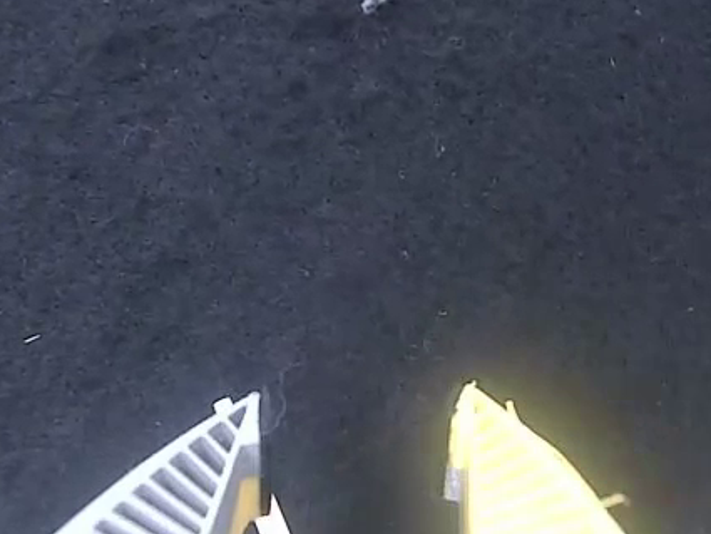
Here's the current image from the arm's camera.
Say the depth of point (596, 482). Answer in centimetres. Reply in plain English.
Point (596, 482) appears at a camera distance of 17.5 centimetres.
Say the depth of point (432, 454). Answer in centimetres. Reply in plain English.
Point (432, 454) appears at a camera distance of 16.9 centimetres.
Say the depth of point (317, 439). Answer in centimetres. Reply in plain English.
Point (317, 439) appears at a camera distance of 16.5 centimetres.
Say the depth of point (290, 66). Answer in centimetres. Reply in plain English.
Point (290, 66) appears at a camera distance of 19.6 centimetres.
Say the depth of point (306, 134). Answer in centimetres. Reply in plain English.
Point (306, 134) appears at a camera distance of 19.1 centimetres.
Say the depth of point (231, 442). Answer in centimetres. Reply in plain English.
Point (231, 442) appears at a camera distance of 11.1 centimetres.
